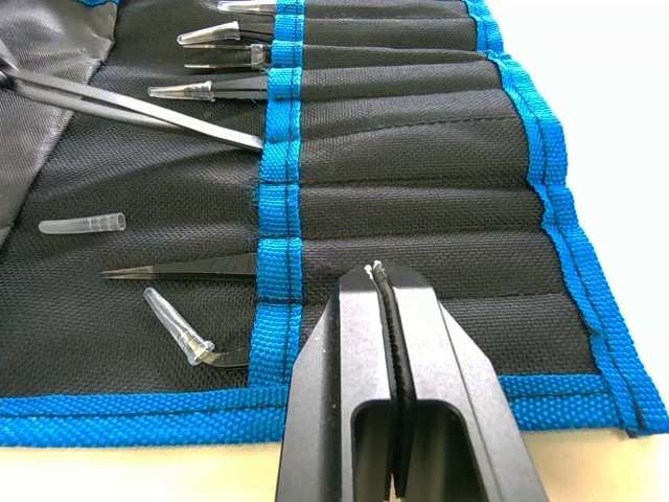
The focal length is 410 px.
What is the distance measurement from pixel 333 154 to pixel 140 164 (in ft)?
0.202

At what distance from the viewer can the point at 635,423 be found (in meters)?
0.087

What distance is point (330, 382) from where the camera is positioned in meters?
0.060

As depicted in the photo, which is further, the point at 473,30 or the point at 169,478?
the point at 473,30

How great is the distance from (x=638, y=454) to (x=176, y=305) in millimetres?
117

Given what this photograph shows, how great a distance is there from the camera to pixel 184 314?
0.364ft

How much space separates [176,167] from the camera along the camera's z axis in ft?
0.410

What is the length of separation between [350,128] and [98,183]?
82 millimetres

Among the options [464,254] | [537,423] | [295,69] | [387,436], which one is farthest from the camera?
[295,69]

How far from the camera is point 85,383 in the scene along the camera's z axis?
3.96 inches

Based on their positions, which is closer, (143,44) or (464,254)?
(464,254)

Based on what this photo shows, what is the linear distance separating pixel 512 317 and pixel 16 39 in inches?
8.29

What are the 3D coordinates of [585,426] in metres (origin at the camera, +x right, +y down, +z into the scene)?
(0.055, 0.039, 0.088)

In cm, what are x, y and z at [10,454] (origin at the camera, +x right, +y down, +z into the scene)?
(-7.4, 4.7, 9.1)

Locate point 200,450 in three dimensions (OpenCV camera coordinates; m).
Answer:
(-0.030, 0.045, 0.090)

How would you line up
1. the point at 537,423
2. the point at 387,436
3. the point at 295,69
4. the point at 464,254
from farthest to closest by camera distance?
1. the point at 295,69
2. the point at 464,254
3. the point at 537,423
4. the point at 387,436

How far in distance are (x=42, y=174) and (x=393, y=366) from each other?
0.425 feet

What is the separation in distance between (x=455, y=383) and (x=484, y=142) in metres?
0.089

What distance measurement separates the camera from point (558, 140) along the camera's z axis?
123mm

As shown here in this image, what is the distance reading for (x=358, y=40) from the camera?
0.537 ft

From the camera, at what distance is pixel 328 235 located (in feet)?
0.383

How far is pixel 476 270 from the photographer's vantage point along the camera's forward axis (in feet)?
0.372

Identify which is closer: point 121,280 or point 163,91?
point 121,280
